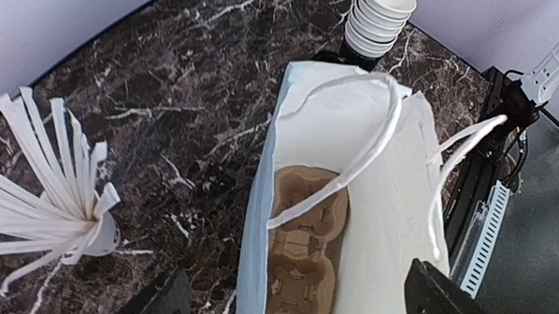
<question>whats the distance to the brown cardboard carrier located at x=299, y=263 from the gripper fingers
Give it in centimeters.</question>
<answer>30.9</answer>
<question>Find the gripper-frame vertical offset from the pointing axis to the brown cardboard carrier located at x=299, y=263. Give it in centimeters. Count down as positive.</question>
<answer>23.3</answer>
